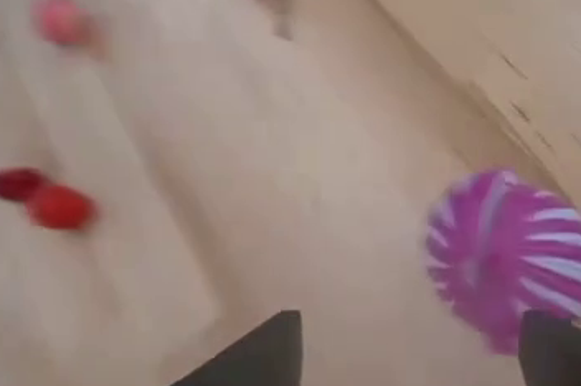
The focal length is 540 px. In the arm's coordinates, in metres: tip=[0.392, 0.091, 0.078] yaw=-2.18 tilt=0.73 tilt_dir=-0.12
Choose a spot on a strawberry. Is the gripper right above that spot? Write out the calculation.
Strawberry: pixel (12, 183)
Where the gripper would land: (485, 349)
Offset right in the image ≈ -0.249 m
Offset up in the image ≈ 0.092 m
Image right, in the arm's axes = (cos(yaw), sin(yaw)) = (cos(-2.18), sin(-2.18)) = (-0.572, -0.820)
Image up, in the arm's axes = (-sin(yaw), cos(yaw)) = (0.820, -0.572)
Move = offset right × image right + offset up × image up = -0.249 × (-0.572, -0.820) + 0.092 × (0.820, -0.572) = (0.218, 0.152) m
New position = tip + move = (0.392, 0.091) + (0.218, 0.152) = (0.610, 0.243) m
Distance to move = √(0.218² + 0.152²) = 0.266 m
Lined up (within 0.02 m)? 0.266 ≥ 0.02, so no
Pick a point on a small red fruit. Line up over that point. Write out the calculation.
Small red fruit: pixel (60, 207)
Where the gripper would land: (485, 349)
Offset right in the image ≈ -0.207 m
Offset up in the image ≈ 0.074 m
Image right, in the arm's axes = (cos(yaw), sin(yaw)) = (cos(-2.18), sin(-2.18)) = (-0.572, -0.820)
Image up, in the arm's axes = (-sin(yaw), cos(yaw)) = (0.820, -0.572)
Move = offset right × image right + offset up × image up = -0.207 × (-0.572, -0.820) + 0.074 × (0.820, -0.572) = (0.179, 0.127) m
New position = tip + move = (0.392, 0.091) + (0.179, 0.127) = (0.571, 0.218) m
Distance to move = √(0.179² + 0.127²) = 0.219 m
Lined up already (within 0.02 m)? 0.219 ≥ 0.02, so no
